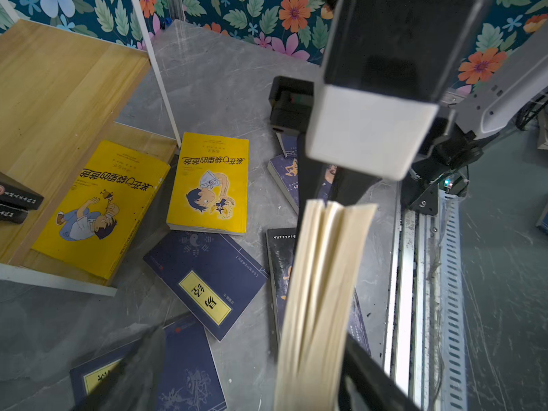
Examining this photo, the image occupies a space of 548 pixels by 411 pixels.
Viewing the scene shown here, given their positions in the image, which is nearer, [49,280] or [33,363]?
[49,280]

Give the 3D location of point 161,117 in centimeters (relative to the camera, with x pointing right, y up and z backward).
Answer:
(-26.7, 19.2, -51.4)

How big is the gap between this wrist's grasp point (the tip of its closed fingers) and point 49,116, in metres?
0.317

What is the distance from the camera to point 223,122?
0.537 meters

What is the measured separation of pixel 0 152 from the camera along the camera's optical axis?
0.676 ft

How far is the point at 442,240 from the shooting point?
497 mm

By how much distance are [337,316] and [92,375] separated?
397mm

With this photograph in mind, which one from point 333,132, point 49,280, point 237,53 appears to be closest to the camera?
point 333,132

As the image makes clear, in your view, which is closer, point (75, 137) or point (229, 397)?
point (75, 137)

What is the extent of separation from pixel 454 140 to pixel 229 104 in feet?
1.529

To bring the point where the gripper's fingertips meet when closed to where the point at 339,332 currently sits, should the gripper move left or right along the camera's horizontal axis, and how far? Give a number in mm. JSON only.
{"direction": "right", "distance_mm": 31}

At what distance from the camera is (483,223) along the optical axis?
1.745ft

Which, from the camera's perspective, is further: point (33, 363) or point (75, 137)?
point (33, 363)

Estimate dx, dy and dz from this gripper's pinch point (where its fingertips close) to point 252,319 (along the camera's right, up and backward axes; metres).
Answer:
(-0.027, -0.125, -0.286)

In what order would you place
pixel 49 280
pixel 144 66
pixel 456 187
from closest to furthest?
pixel 49 280, pixel 144 66, pixel 456 187

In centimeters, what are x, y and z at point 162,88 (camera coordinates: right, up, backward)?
(-17.4, 17.0, -34.0)

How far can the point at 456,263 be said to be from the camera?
48.2 cm

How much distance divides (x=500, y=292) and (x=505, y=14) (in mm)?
560

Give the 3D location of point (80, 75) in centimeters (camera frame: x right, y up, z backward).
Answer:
(-24.4, 15.4, -26.4)

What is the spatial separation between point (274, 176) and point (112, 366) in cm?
40.3

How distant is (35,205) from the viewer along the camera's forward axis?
7.41 inches

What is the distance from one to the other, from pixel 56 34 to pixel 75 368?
1.416 ft

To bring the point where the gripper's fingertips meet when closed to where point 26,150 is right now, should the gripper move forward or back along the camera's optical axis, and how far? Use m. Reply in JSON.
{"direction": "forward", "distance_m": 0.119}

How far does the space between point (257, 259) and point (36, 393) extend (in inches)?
14.40

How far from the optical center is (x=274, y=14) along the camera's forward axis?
66.7 cm

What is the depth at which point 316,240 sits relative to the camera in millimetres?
71

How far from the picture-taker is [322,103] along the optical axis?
67 millimetres
